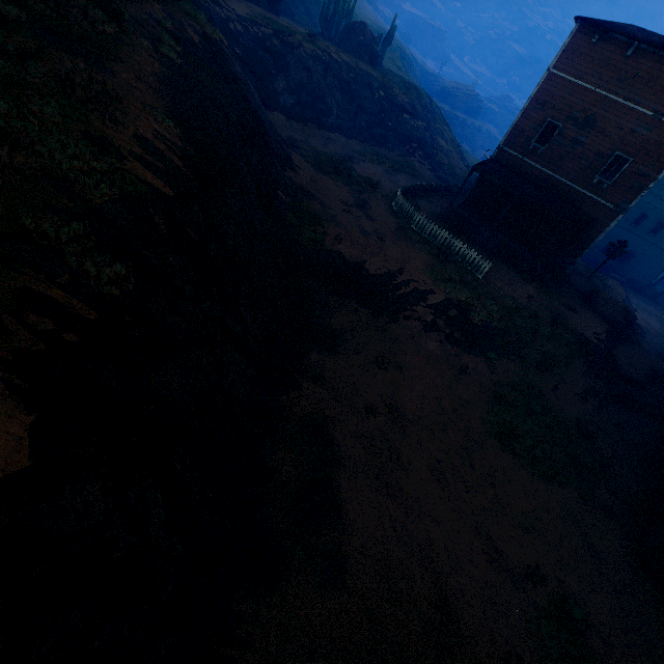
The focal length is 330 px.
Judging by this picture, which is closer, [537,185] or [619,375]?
[619,375]

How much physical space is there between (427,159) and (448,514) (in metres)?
35.0

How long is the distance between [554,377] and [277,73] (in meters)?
29.8

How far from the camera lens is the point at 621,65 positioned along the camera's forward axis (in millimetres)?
16516

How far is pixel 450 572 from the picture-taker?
843 centimetres

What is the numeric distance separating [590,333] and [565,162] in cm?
986

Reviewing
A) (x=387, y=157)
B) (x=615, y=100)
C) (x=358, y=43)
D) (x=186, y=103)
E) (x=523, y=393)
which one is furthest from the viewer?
(x=358, y=43)

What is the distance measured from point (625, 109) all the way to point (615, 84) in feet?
4.36

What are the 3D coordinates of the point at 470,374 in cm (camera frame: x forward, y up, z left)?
(1484, -188, -619)

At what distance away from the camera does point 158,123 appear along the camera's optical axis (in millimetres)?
8023

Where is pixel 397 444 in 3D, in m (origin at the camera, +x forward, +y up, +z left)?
(10.66, -3.62, -2.12)

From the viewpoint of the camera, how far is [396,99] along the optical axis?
3509cm

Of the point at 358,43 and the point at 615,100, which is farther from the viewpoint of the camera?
the point at 358,43

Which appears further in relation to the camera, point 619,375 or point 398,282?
point 619,375

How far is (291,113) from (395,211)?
1407 centimetres

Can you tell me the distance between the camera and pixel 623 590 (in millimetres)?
9828

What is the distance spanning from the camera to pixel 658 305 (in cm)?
3944

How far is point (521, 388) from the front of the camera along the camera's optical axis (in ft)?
50.4

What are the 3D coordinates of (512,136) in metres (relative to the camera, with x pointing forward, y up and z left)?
(20.12, 11.85, -10.91)

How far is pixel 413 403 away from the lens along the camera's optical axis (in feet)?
40.1

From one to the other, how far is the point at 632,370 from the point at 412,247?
14239mm

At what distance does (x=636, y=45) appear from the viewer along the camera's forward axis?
52.2 ft

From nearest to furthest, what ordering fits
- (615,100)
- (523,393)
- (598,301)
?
(523,393) → (615,100) → (598,301)
